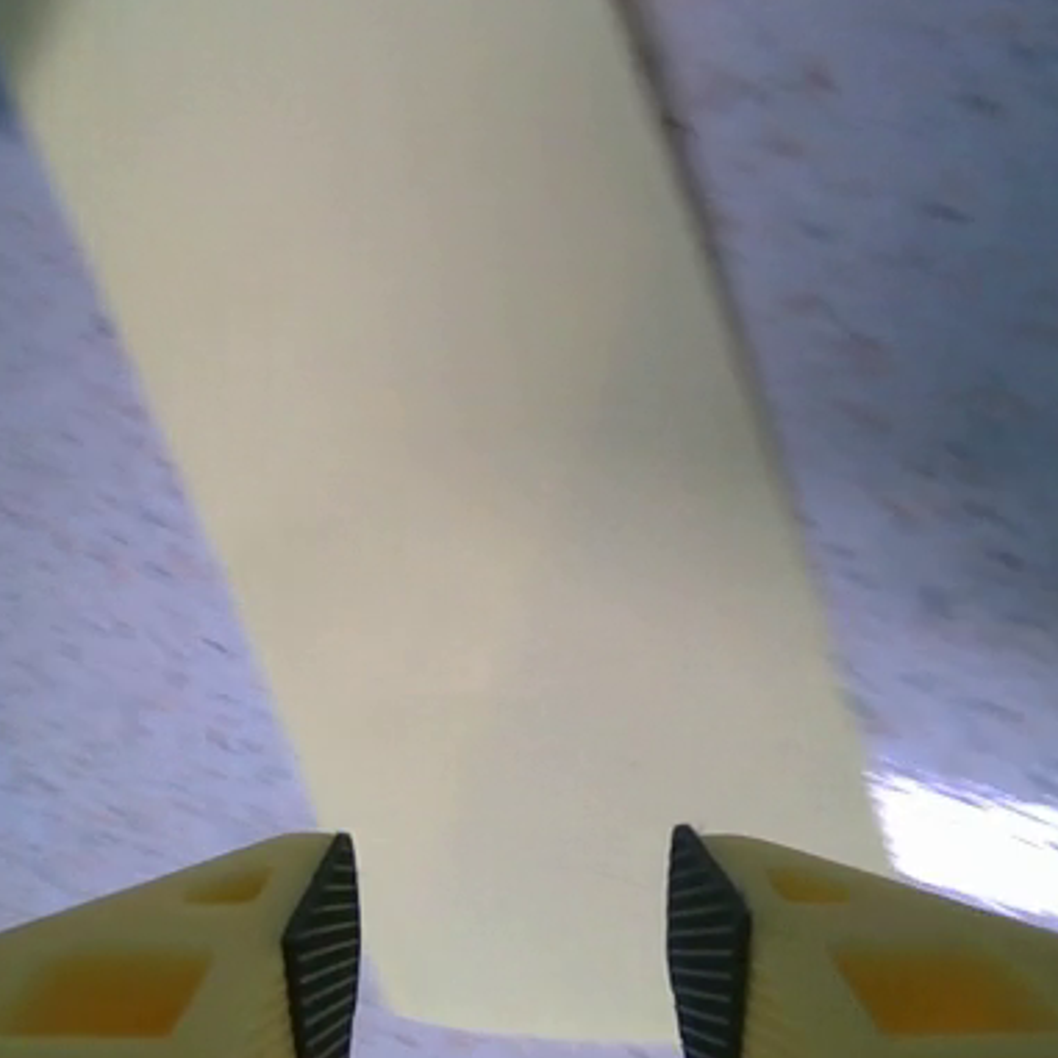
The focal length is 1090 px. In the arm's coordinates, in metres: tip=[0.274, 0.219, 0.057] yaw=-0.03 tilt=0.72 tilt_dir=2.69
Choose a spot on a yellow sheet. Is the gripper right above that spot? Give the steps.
Yellow sheet: at (331, 90)
Spot straight below the gripper: (767, 708)
Error right in the image ≈ -0.068 m
Error up in the image ≈ 0.078 m
Image right, in the arm's axes = (cos(yaw), sin(yaw)) = (cos(-0.03), sin(-0.03)) = (1.000, -0.030)
Image up, in the arm's axes = (-sin(yaw), cos(yaw)) = (0.030, 1.000)
Move = error right × image right + error up × image up = -0.068 × (1.000, -0.030) + 0.078 × (0.030, 1.000) = (-0.066, 0.080) m
Goal = tip + move = (0.274, 0.219) + (-0.066, 0.080) = (0.208, 0.299) m
Distance to move = √((-0.066)² + 0.080²) = 0.104 m
Lined up (within 0.02 m)? 0.104 ≥ 0.02, so no
